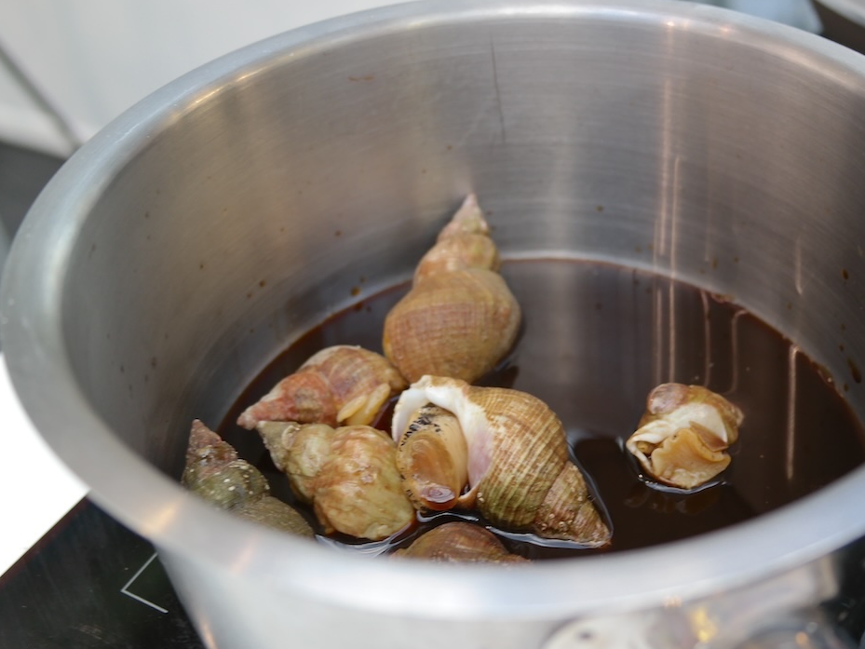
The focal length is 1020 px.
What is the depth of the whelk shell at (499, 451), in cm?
28.5
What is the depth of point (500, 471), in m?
0.263
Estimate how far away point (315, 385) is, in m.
0.293
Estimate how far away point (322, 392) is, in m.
0.293
